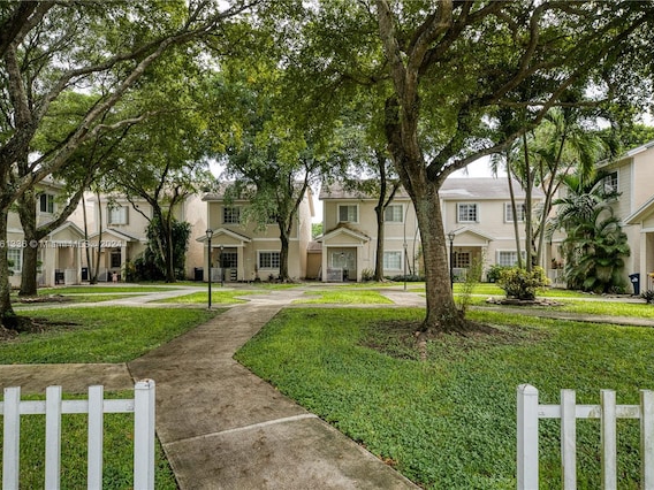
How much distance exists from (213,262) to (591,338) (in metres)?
26.0

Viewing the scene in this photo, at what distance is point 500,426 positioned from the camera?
13.1 feet

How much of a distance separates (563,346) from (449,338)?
1.93m

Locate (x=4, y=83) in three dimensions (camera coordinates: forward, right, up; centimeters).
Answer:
(1383, -1067, 536)

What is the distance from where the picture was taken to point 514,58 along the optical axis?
365 inches

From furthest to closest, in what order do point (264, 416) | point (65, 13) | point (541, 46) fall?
point (65, 13)
point (541, 46)
point (264, 416)

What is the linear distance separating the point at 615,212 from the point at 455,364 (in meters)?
17.3

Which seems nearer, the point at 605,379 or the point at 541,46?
the point at 605,379

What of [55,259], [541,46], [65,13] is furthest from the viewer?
[55,259]

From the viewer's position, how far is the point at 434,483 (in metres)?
3.02

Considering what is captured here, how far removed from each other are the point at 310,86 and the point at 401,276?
752 inches

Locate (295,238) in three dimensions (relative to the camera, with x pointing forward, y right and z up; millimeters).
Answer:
(29382, -2263, 459)

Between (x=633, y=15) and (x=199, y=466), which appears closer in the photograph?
(x=199, y=466)

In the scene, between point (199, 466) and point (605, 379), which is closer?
point (199, 466)

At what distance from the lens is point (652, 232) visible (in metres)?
15.0

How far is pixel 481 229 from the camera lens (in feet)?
89.9

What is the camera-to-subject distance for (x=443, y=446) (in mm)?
3572

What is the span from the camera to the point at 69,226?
82.3 ft

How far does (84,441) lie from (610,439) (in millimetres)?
4128

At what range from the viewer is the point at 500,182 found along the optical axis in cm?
2951

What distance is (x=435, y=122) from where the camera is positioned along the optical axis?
11104mm

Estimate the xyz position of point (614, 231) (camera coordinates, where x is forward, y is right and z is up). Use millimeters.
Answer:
(17629, 12896, 595)

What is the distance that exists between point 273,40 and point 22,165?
9842 millimetres
